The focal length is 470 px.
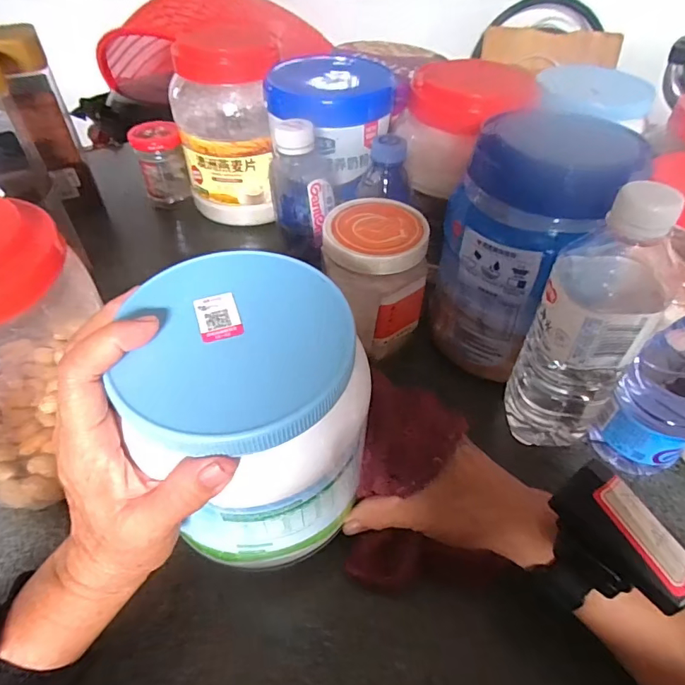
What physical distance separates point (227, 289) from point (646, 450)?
311mm

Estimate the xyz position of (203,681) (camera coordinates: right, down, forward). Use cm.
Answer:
(-8.3, 20.2, 27.9)

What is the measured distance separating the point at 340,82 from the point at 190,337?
13.10 inches

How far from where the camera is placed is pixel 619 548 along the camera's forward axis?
0.761ft

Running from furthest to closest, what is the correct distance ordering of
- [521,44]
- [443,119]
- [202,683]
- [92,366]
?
[521,44], [443,119], [202,683], [92,366]

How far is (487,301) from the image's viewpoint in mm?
370

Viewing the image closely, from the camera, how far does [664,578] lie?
0.726 ft

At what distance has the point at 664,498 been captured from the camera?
35.2 cm

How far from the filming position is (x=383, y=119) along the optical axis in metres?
0.450

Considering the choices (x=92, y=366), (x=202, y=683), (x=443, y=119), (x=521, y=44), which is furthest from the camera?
(x=521, y=44)

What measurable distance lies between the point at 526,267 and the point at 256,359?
0.679ft

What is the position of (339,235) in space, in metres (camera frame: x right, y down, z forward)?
(-0.003, -0.085, 0.371)

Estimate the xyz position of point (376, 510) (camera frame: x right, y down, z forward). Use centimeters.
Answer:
(2.2, 11.2, 31.1)

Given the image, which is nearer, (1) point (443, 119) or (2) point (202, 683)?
(2) point (202, 683)

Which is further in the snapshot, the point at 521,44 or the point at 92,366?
the point at 521,44

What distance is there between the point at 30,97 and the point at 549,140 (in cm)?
52.0

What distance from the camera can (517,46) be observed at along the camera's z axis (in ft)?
3.378

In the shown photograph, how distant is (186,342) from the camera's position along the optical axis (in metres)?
0.230

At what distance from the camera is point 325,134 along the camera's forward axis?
430 millimetres

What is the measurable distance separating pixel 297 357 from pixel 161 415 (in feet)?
0.217

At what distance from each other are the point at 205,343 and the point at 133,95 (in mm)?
894

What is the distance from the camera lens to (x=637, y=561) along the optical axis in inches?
8.96
